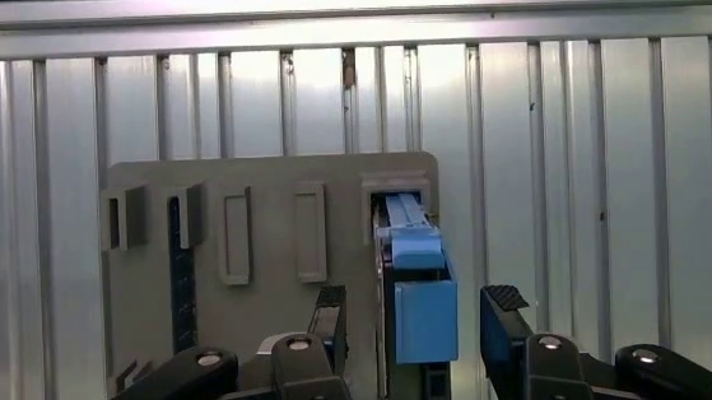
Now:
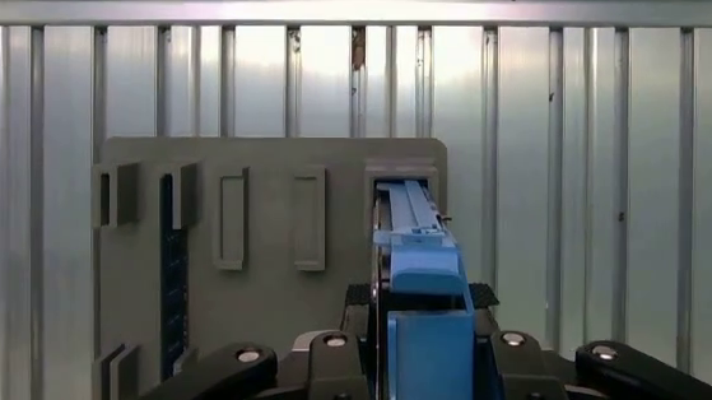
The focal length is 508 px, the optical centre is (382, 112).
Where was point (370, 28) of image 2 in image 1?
[358, 49]
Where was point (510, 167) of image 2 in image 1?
[496, 175]
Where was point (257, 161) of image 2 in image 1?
[258, 180]
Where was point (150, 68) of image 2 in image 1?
[151, 95]
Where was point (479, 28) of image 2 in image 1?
[462, 45]
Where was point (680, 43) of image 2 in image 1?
[649, 52]
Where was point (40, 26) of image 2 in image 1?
[41, 59]
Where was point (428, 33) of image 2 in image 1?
[414, 52]
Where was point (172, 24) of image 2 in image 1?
[170, 53]
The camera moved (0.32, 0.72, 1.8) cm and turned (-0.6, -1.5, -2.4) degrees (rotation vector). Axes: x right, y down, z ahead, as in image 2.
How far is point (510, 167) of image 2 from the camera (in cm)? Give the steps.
Same point in image 1: (496, 175)
Lens distortion: small
Without the rotation = (496, 175) rotated by (0.6, 1.5, 2.4) degrees = (507, 175)
Disparity in y = 175 − 167 = 8 px, too small to triangulate
Depth by eye ≈ 30.6 cm
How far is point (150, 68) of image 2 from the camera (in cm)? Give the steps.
Same point in image 1: (151, 95)
Lens distortion: small
Without the rotation = (151, 95) rotated by (0.6, 1.5, 2.4) degrees = (168, 81)
Disparity in x = 168 − 150 = 18 px
Pixels from centre = 168 − 382 = -214 px
Depth = (focal length × move right − pixels from centre × move ahead) ÷ disparity = (508 × 0.32 − (-214) × 1.8) ÷ 18 = (162.56 − (-385.2)) ÷ 18 = 547.76 ÷ 18 = 30.4 cm
